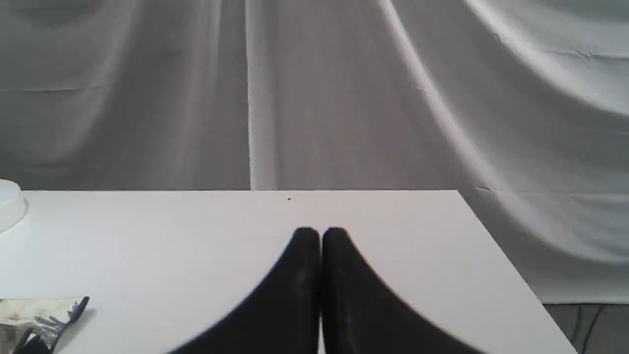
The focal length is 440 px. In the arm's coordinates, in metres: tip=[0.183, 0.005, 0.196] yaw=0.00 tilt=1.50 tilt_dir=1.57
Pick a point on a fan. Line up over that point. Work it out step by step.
Fan: at (43, 314)
Spot straight below the gripper: below the image
Gap right in the image ≈ -0.258 m
Gap up in the image ≈ 0.235 m
Image right, in the arm's axes = (cos(yaw), sin(yaw)) = (cos(0.00), sin(0.00)) = (1.000, 0.000)
Image up, in the arm's axes = (-sin(yaw), cos(yaw)) = (0.000, 1.000)
Move = gap right * image right + gap up * image up = -0.258 * (1.000, 0.000) + 0.235 * (0.000, 1.000) = (-0.258, 0.235) m
New position = tip + move = (0.183, 0.005) + (-0.258, 0.235) = (-0.075, 0.240) m
Length of the move = sqrt((-0.258)^2 + 0.235^2) = 0.349 m
Lined up already (within 0.02 m)? 0.349 >= 0.02, so no
